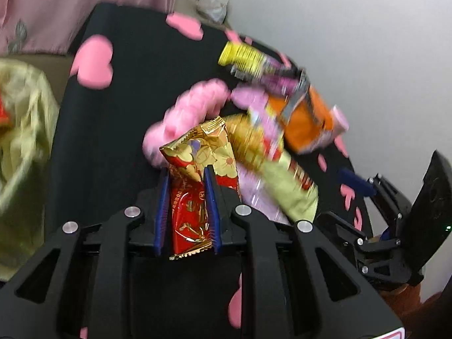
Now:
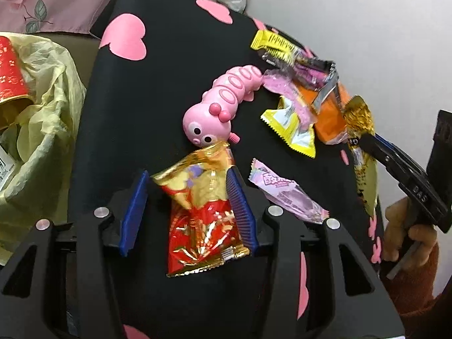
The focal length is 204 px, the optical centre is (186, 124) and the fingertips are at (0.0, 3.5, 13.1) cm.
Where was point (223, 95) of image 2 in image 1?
[181, 117]
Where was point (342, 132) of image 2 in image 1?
[315, 139]
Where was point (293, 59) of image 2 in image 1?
[261, 71]
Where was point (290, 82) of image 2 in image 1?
[258, 94]
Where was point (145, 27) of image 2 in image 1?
[112, 51]
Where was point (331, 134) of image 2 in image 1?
[304, 142]
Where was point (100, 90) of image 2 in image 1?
[68, 116]
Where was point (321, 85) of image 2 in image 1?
[290, 94]
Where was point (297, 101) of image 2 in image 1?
[264, 112]
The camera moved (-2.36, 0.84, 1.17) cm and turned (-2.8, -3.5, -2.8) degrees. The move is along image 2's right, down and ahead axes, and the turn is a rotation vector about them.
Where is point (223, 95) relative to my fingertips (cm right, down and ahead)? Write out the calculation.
Match in image 1: (181, 117)
Lens distortion: small
Corrected for the turn = (181, 117) rotated by (2.8, 3.5, 2.8) degrees = (194, 107)
Parallax in x = 194 − 223 = -29 px
Pixels from centre = 194 − 186 = 8 px
Depth = (focal length × move right − pixels from centre × move ahead) / parallax = (204 × (-2.36) − 8 × 1.17) / (-29) = (-481.44 − 9.36) / (-29) = -490.8 / (-29) = 16.9 cm
Right of the camera = (x − centre x) × depth / focal length = (223 − 186) × 16.9 / 204 = 3.1 cm
Down from the camera = (y − centre y) × depth / focal length = (95 − 124) × 16.9 / 204 = -2.4 cm
From the fingertips = (right, down, depth) − fingertips = (3.1, -2.4, 16.9) − (0.0, 3.5, 13.1) = (3.1, -5.9, 3.8) cm
If I closed now, would that point be between the fingertips? no
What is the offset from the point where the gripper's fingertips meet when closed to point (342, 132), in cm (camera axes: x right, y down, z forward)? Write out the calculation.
Match in image 1: (315, 139)
Lens distortion: too large to triangulate
Depth by eye ≈ 22.5 cm
Right of the camera ≈ 22.0 cm
Down from the camera ≈ 1.2 cm
From the fingertips = (right, down, depth) − fingertips = (22.0, 1.2, 22.5) − (0.0, 3.5, 13.1) = (22.0, -2.3, 9.4) cm
If I closed now, would that point be between the fingertips? no
